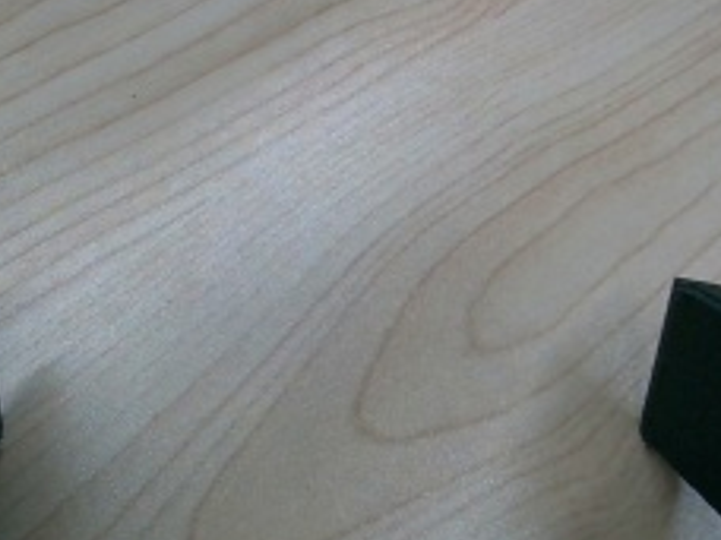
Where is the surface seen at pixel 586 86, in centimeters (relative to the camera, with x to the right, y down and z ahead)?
(4.3, -3.5, 14.2)

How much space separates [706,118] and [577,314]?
5.3cm

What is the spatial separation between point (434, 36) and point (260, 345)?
0.246ft

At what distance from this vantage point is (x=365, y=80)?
5.33 inches

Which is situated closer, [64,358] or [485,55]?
[64,358]

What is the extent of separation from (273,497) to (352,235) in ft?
0.151

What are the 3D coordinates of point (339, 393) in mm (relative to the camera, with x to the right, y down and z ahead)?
(-3, 19, 106)

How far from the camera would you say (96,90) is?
0.125 m

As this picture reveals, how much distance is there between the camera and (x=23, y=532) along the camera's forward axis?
0.292 feet

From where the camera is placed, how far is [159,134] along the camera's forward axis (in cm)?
12.3

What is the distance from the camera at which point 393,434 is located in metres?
0.104

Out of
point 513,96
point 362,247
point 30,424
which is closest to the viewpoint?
point 30,424

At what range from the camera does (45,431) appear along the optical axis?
0.315 feet

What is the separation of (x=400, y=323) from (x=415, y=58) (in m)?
0.057

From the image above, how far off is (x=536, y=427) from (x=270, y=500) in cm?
4.2

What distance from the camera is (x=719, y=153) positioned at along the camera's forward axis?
0.139 metres

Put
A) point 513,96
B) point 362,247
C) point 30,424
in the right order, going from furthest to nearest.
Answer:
point 513,96, point 362,247, point 30,424

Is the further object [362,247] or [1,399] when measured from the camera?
[362,247]

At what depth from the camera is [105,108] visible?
0.124 metres

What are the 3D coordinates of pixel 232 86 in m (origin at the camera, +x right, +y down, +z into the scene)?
(-0.025, -0.035, 0.130)

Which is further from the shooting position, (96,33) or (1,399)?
(96,33)

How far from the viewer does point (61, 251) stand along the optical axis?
0.359 feet

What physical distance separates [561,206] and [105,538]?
94mm
